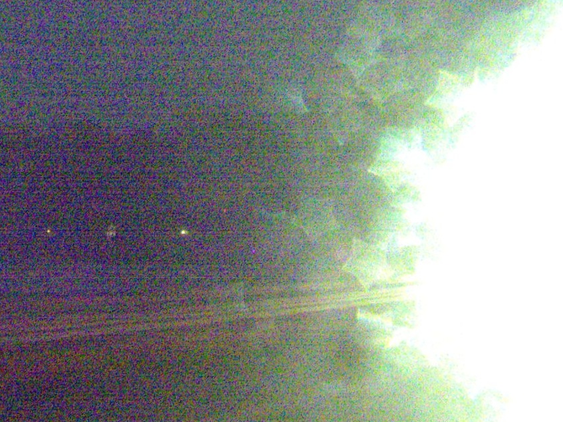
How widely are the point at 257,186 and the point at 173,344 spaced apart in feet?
37.2

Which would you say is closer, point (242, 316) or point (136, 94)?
point (136, 94)

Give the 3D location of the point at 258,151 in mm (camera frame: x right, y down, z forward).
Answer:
(-717, -1711, 20084)

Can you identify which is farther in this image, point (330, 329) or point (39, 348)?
point (330, 329)

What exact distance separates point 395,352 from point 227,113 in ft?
44.6

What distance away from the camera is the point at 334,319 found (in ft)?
40.4

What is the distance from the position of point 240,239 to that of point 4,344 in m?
12.8

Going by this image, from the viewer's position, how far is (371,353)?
10.0m

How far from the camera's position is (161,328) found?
34.3 ft

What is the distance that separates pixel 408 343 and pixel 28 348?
608 cm

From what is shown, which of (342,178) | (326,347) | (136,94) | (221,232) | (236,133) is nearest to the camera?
(136,94)

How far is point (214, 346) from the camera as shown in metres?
9.74

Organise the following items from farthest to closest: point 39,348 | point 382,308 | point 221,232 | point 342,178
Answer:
point 342,178
point 221,232
point 382,308
point 39,348

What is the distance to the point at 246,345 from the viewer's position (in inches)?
399

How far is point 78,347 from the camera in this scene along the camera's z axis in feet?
26.2

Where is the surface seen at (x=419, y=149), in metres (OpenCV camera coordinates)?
(5.23, -2.26, 27.43)

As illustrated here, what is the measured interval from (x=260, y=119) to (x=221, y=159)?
7.44ft

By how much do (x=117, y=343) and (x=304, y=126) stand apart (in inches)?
550

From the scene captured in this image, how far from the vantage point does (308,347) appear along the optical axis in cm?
1087

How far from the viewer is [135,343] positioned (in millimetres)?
8739

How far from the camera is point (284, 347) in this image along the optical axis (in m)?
10.9

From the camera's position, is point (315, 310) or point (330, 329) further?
point (315, 310)

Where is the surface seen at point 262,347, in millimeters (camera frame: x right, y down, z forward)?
(-301, 2103, 10617)
